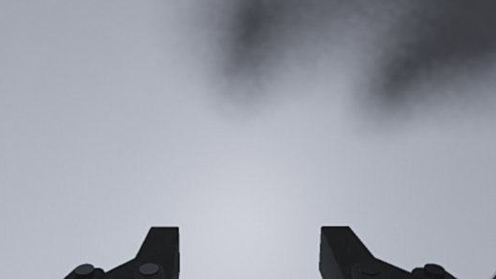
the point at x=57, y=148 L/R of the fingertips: Left.
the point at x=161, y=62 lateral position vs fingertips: Left 1.3 inches.
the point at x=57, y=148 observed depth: 8.9 inches.
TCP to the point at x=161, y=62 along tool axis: 3.1 inches.
